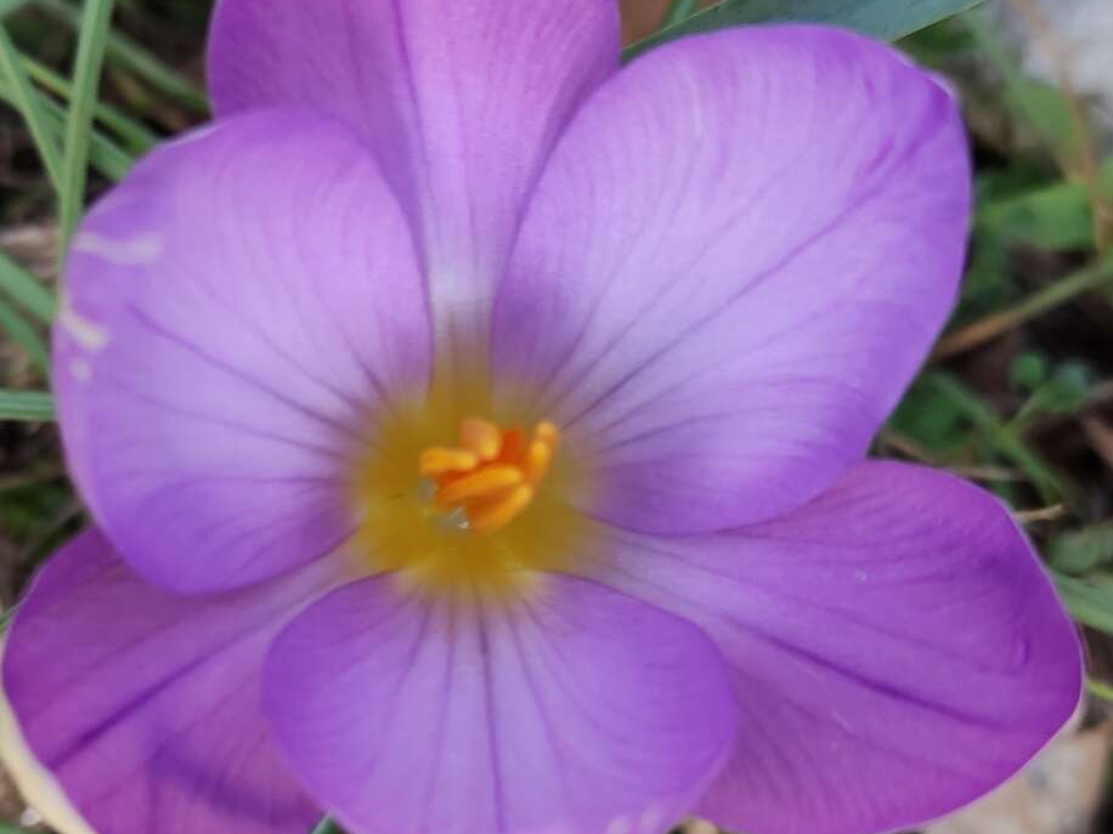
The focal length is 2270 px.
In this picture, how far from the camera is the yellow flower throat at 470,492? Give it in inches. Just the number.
4.4
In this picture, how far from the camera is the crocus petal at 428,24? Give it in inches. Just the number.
4.2
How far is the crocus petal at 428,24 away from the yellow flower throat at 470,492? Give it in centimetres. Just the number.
2.3
